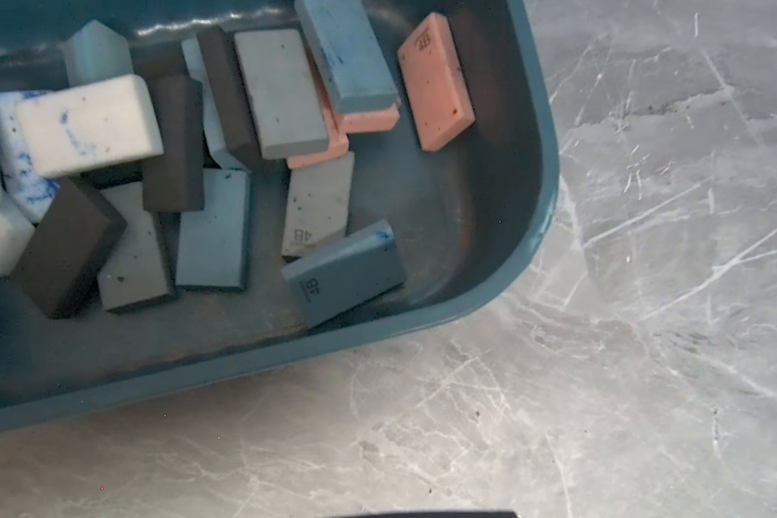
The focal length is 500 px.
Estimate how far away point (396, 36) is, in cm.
22.2
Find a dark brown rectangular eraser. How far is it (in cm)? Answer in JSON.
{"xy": [82, 226], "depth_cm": 17.9}
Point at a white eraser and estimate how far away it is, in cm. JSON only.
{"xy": [92, 125], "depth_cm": 17.3}
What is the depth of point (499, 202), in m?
0.189
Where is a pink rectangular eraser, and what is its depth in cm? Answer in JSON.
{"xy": [436, 88], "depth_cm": 20.2}
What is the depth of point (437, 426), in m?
0.204
